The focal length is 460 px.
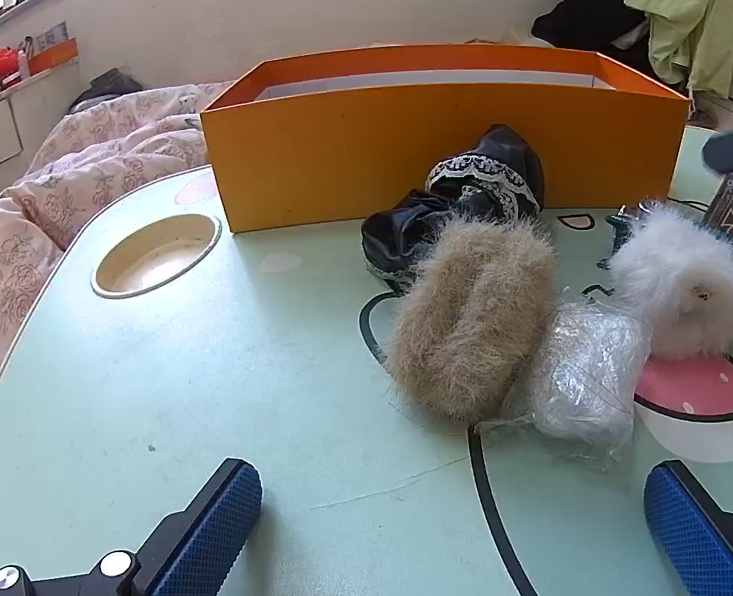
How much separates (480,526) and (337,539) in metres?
0.037

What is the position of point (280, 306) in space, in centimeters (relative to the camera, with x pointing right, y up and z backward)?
(-3.5, -0.3, -18.2)

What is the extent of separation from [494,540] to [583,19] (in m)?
1.426

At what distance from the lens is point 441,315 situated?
0.115 m

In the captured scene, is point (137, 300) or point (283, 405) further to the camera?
point (137, 300)

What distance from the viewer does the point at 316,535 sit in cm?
10.6

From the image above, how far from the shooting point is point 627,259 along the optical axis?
0.124m

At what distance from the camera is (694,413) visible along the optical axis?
11.4 centimetres

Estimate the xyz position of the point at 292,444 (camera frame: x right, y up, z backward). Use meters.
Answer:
(-0.023, -0.042, -0.130)

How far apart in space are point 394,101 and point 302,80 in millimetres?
130

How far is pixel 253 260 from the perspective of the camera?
0.212m

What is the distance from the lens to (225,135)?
195 millimetres

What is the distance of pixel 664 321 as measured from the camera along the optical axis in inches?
4.73

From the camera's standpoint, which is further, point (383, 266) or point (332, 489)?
point (383, 266)

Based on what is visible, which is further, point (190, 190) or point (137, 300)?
point (190, 190)

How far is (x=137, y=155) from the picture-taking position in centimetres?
54.1

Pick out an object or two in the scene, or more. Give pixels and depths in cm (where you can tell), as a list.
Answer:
- black lace pouch [453, 208]
- green table [230, 394]: 14.9 cm
- white fluffy ball [691, 290]: 11.4 cm
- orange box [354, 146]: 19.9 cm

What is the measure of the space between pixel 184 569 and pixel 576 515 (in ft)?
0.306
